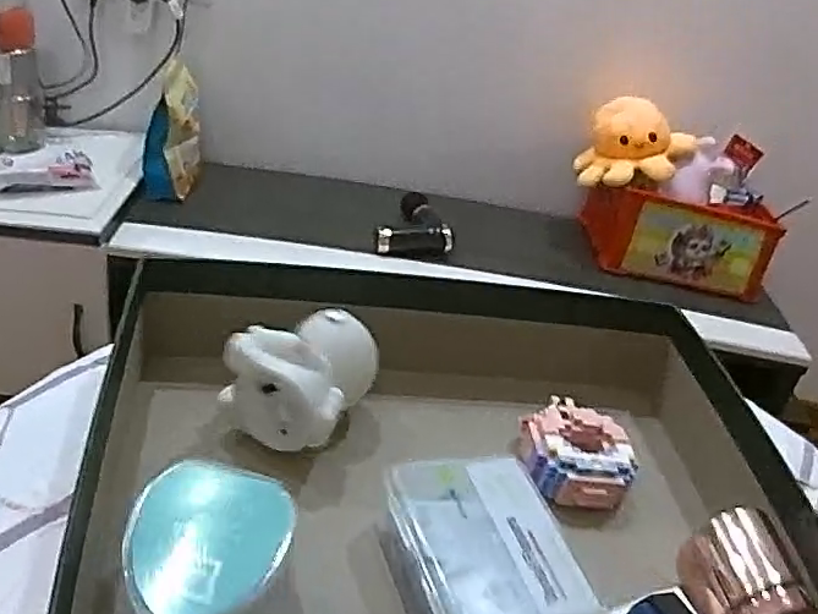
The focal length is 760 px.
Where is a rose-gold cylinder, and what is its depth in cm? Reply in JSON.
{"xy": [750, 576], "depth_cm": 24.2}
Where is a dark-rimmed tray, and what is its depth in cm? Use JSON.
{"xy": [687, 445], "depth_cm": 34.4}
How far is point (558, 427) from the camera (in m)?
0.324
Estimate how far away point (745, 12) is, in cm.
108.7
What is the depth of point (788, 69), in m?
1.132
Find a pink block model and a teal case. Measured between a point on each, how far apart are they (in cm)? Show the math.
Pink block model: at (578, 454), depth ≈ 31.2 cm
Teal case: at (206, 552), depth ≈ 23.7 cm
Gap across the image ≈ 15.3 cm
Depth gap = 31.2 - 23.7 = 7.5 cm
Total distance = √(gap across the image² + depth gap²) = √(15.3² + 7.5²) = 17.0 cm
